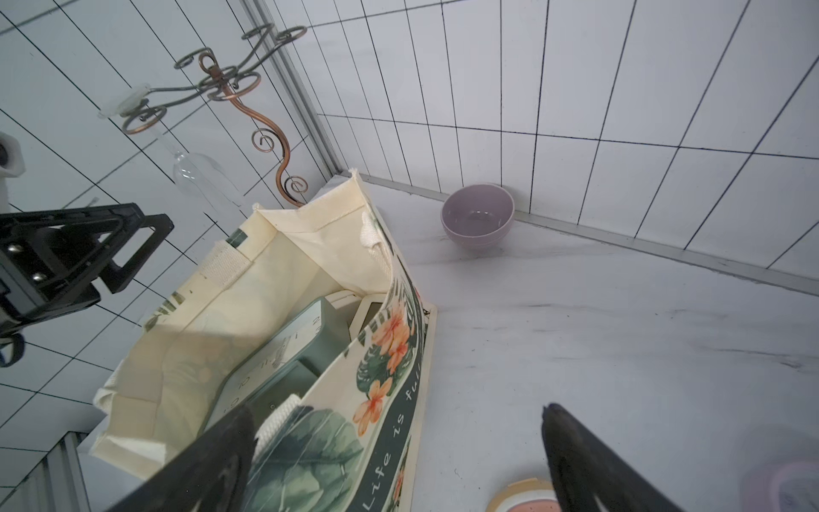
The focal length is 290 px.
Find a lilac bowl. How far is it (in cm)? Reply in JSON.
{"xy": [479, 210], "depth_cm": 50.5}
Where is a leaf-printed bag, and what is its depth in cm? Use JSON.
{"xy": [337, 461], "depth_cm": 18.1}
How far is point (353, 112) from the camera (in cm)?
60.8
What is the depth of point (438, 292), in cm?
46.8
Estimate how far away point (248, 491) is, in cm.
13.7
